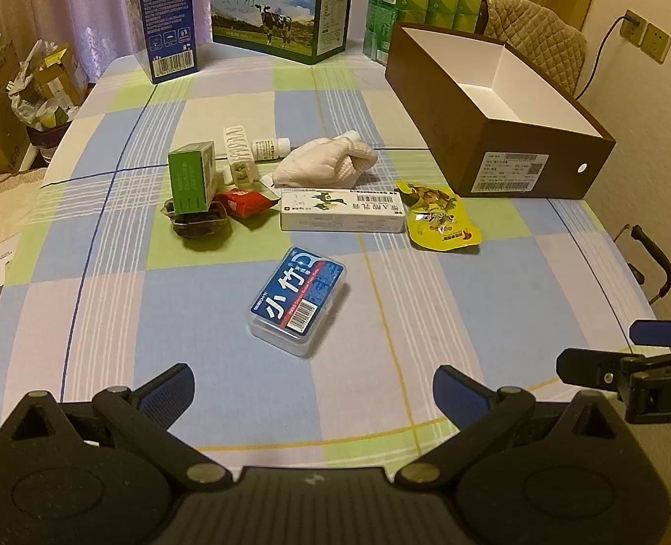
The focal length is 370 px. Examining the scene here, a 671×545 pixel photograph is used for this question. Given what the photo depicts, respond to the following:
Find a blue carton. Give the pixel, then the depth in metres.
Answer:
(166,22), 0.471 metres

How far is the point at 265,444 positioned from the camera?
249 millimetres

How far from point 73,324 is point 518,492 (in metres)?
0.36

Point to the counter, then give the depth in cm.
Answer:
(225, 361), 28.5 cm

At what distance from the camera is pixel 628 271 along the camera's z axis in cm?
40.1

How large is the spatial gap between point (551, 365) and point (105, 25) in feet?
6.18

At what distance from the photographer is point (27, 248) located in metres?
0.32

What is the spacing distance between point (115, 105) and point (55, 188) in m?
0.21

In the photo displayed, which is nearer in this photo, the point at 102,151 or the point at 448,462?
the point at 448,462

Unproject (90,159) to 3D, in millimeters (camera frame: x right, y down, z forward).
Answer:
(-350, -167, 424)

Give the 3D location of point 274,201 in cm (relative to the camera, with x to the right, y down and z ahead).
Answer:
(-6.3, -7.4, 37.7)

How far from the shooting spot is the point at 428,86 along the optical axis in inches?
17.90

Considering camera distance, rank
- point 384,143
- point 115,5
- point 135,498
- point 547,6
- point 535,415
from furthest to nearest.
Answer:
point 115,5, point 547,6, point 384,143, point 535,415, point 135,498

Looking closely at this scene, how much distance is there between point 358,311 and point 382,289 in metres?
0.03

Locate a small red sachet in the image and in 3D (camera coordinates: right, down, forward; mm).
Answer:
(245, 201), at (-90, -71, 356)

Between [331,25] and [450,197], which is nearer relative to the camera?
[450,197]

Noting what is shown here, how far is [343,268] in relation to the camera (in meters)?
0.32

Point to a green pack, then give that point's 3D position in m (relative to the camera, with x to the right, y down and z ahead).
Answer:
(190, 179), at (-0.124, -0.081, 0.292)

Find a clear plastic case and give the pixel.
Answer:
[296, 299]

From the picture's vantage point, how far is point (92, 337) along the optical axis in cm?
27.8

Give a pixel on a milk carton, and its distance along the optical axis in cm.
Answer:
(274, 12), 56.7 cm

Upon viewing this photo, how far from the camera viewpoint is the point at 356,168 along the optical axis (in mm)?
411

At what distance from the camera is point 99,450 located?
0.183 feet
